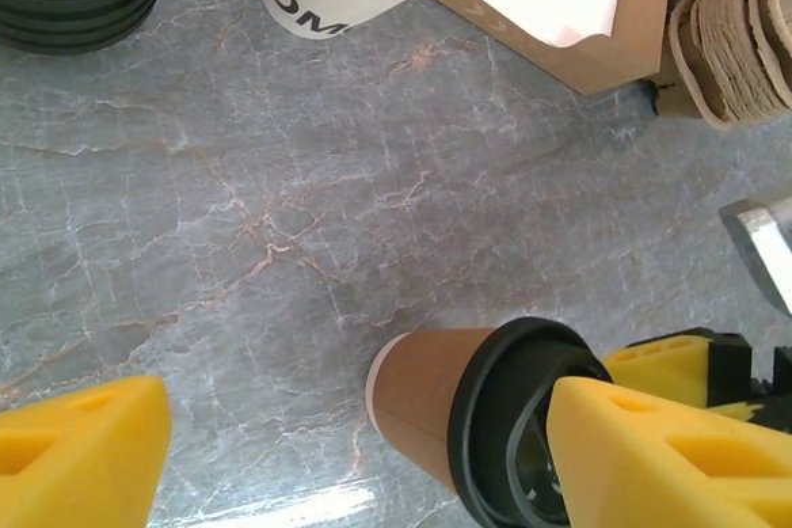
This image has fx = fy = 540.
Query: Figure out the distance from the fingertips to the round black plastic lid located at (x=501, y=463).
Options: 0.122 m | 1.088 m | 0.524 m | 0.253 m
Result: 0.122 m
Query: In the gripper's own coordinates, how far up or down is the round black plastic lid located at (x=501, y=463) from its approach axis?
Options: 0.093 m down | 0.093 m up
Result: 0.093 m down
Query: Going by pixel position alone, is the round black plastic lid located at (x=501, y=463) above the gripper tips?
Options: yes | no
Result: no
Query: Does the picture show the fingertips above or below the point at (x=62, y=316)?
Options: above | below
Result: below
